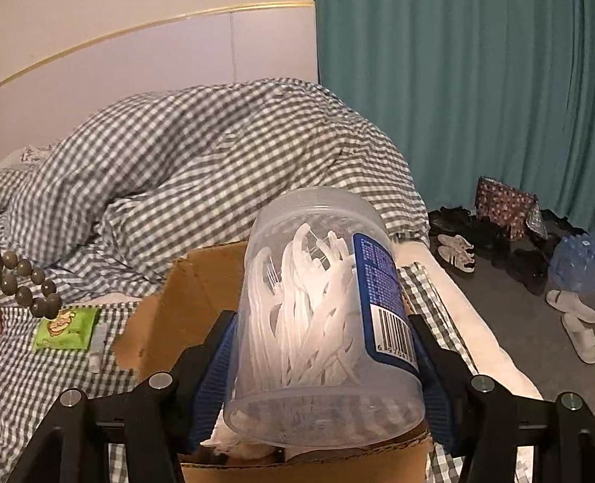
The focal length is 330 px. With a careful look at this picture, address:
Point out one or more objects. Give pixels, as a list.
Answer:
- bed (21,407)
- clear plastic jar (323,312)

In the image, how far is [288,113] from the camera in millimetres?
559

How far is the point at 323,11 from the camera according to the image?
1087 mm

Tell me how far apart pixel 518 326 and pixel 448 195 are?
2.855ft

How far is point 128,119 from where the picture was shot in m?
0.472

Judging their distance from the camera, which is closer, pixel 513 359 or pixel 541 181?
pixel 513 359

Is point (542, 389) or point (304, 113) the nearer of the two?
point (304, 113)

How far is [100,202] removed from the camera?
1.583 ft

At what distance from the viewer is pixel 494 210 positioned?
5.224 ft

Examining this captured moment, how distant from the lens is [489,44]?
1.205m

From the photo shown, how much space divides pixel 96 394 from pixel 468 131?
181.8 cm

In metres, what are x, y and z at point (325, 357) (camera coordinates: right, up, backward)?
(0.007, -0.031, -0.083)

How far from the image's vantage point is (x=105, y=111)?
0.484 meters

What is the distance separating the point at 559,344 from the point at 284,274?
1414 mm

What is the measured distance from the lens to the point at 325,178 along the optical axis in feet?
1.737

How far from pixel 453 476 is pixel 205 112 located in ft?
2.084

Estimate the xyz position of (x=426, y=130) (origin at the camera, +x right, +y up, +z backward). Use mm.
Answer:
(631, 553, -1460)

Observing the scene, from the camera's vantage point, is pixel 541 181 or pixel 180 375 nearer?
pixel 180 375
